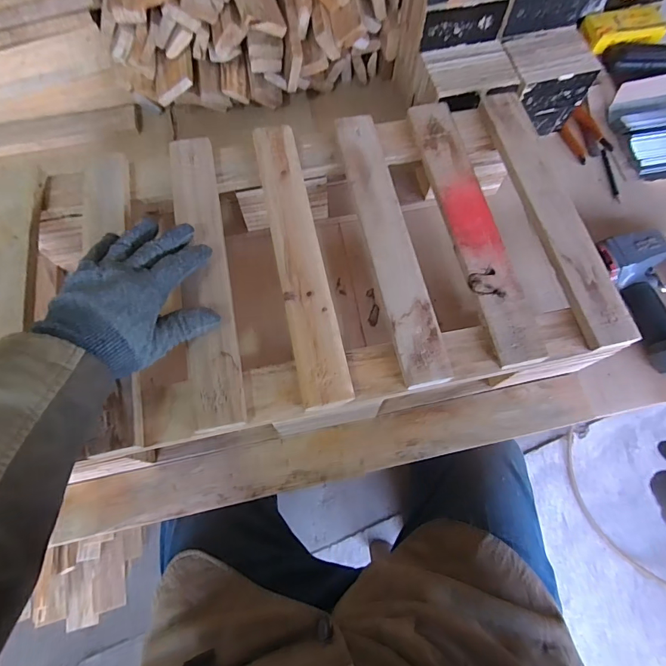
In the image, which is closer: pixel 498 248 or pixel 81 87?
pixel 498 248

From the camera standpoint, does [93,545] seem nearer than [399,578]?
No

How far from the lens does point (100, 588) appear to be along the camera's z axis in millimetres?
827

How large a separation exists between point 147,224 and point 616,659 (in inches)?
51.91

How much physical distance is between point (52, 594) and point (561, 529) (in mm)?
1146

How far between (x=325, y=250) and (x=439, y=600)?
0.454 metres

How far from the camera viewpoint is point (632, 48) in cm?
64.8

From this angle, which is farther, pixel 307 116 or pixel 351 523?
pixel 351 523

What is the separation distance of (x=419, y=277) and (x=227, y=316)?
0.670ft

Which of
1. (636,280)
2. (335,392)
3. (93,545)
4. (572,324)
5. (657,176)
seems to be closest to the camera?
(335,392)

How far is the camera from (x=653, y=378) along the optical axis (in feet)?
1.723

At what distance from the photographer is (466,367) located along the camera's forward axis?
0.419 m

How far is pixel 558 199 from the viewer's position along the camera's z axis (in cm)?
47.2

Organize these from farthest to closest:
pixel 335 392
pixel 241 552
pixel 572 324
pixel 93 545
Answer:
pixel 93 545
pixel 241 552
pixel 572 324
pixel 335 392

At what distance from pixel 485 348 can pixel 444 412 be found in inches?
4.62

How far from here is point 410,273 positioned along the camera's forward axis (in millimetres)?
427

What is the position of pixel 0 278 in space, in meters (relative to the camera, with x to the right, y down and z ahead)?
(-0.338, -0.055, 0.419)

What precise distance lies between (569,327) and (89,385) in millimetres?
467

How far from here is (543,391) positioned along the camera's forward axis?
52.0cm

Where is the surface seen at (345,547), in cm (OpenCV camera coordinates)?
(3.3, 52.9, 100.3)

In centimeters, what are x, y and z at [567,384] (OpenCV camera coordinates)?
(30.7, 6.6, 52.4)

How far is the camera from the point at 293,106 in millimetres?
693

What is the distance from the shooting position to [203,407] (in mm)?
381
